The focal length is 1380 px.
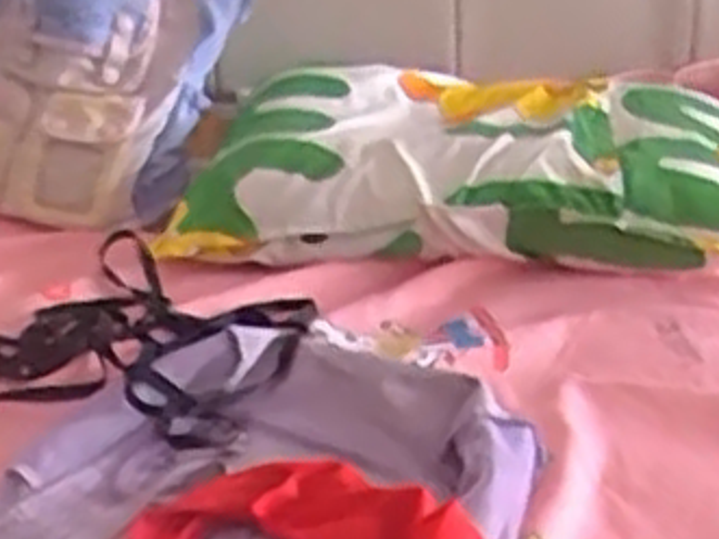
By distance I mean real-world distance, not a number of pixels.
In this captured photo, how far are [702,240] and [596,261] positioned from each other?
9.5 centimetres

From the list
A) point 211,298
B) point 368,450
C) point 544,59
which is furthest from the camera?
point 544,59

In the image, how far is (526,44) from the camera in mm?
1635

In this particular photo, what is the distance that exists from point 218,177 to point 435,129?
214 millimetres

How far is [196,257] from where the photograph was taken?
1.266 m

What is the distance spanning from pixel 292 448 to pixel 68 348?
235mm

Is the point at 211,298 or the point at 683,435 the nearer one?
the point at 683,435

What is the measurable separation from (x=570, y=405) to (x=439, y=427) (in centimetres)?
12.3

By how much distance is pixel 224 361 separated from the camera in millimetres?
1093

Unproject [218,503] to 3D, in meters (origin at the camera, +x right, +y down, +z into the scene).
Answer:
(-0.098, 0.161, 0.955)

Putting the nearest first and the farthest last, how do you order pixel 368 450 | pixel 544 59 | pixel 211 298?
pixel 368 450 < pixel 211 298 < pixel 544 59

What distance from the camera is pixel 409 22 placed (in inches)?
63.19

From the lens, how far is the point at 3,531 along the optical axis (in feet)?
3.057

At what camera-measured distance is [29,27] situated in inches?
53.38

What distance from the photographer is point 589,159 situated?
1242 mm

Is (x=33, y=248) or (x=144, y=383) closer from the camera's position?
(x=144, y=383)

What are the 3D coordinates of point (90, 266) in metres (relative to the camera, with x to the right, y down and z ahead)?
(-0.246, -0.003, 1.254)

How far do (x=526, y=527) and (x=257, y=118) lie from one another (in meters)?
0.548

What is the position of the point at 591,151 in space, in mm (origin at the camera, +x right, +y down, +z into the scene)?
(211, -108, 1255)

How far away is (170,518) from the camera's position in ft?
3.106

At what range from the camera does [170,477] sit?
1.016 metres

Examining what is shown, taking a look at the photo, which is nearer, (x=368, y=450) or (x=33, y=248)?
(x=368, y=450)

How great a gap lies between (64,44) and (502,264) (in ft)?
1.593
